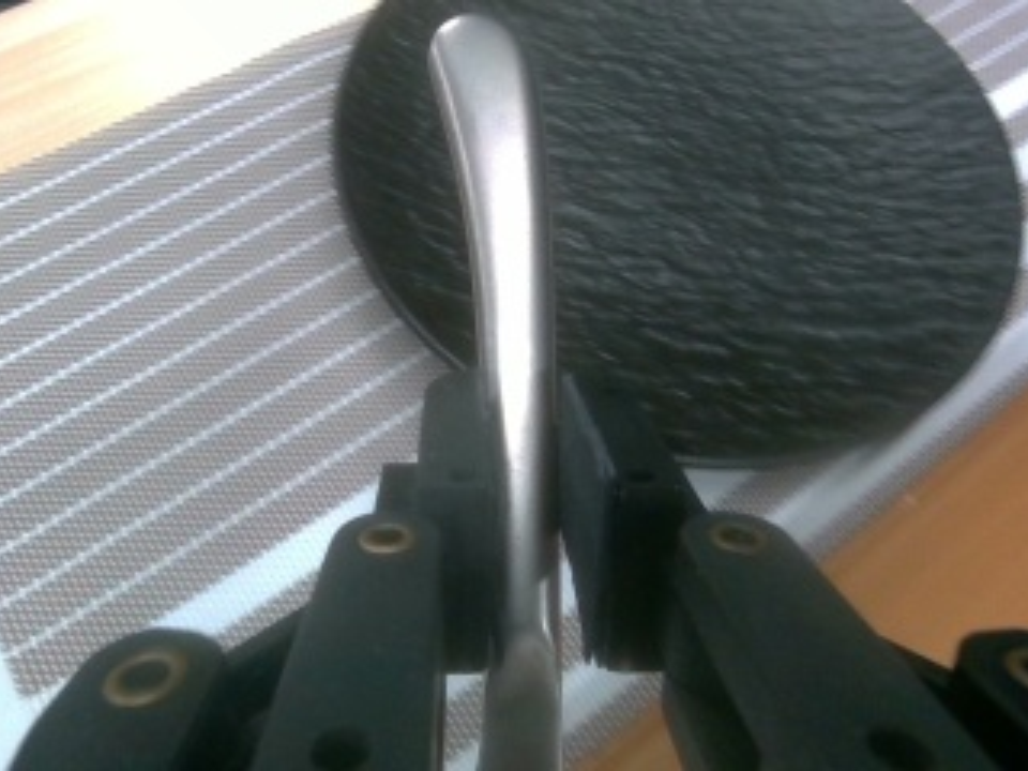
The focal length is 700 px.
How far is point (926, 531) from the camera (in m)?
0.187
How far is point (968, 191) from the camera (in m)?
0.214
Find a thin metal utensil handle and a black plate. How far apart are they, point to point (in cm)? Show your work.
Thin metal utensil handle: at (483, 81), depth ≈ 9.9 cm
Black plate: at (785, 187), depth ≈ 22.0 cm
Gap across the image ≈ 10.3 cm
Depth gap = 22.0 − 9.9 = 12.1 cm
Straight-line distance = √(gap across the image² + depth gap²) = √(10.3² + 12.1²) = 15.9 cm
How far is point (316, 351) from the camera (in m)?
0.202
